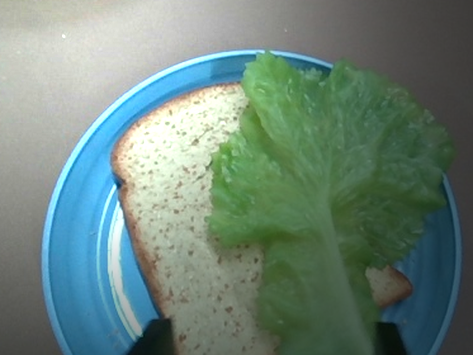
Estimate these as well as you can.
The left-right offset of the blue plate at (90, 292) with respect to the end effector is 8.9cm to the left.
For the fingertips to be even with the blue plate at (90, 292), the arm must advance 6.1cm.
